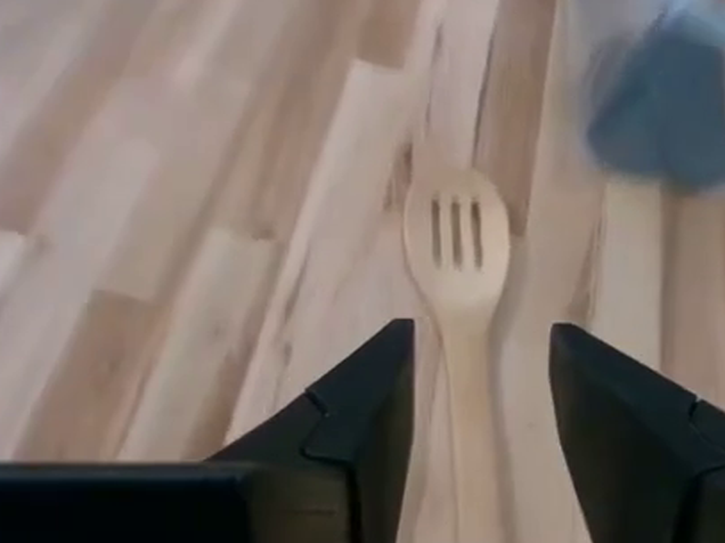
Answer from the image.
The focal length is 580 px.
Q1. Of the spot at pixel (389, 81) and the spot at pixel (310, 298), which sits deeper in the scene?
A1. the spot at pixel (389, 81)

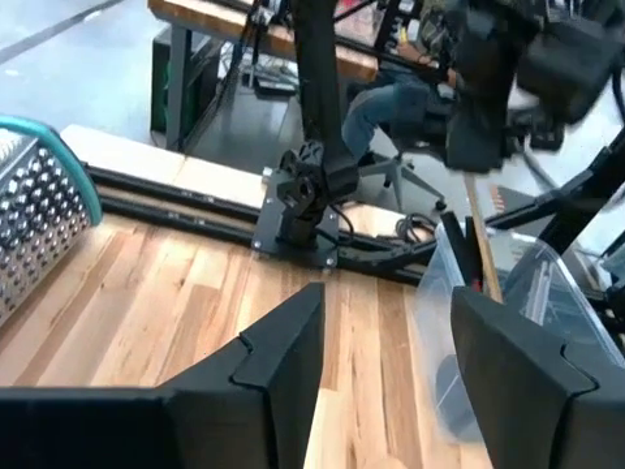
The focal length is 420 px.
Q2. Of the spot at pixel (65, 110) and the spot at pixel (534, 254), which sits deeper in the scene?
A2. the spot at pixel (65, 110)

